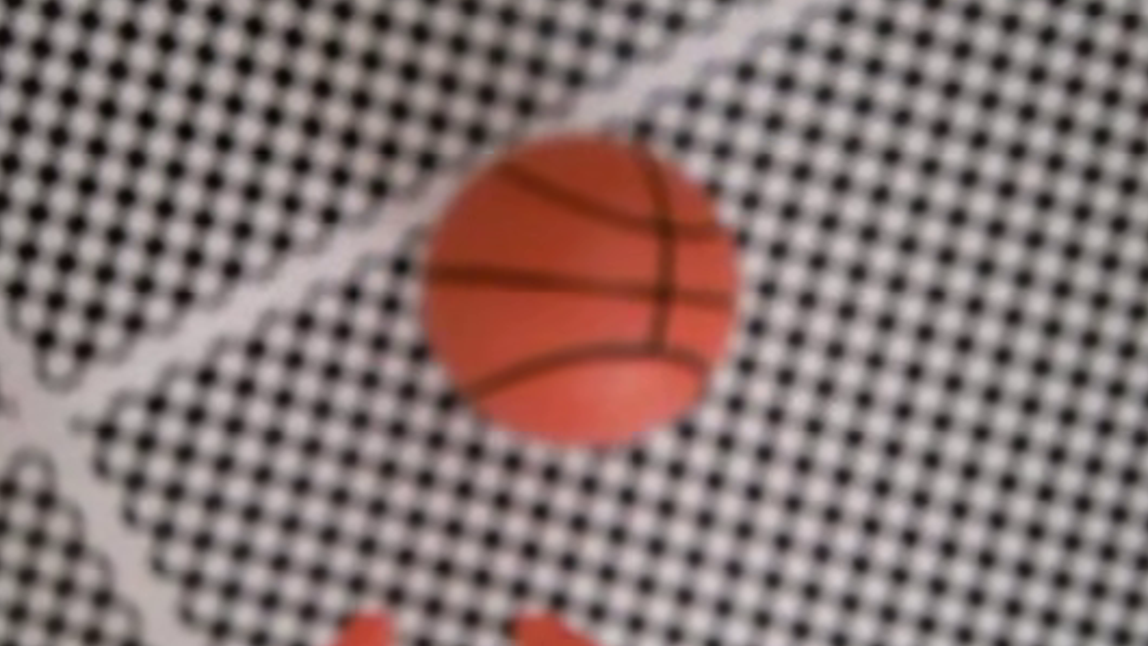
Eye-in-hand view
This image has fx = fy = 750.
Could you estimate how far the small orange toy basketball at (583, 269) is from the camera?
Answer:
Its depth is about 112mm.
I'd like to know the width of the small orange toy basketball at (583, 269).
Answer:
I'd say 50mm.
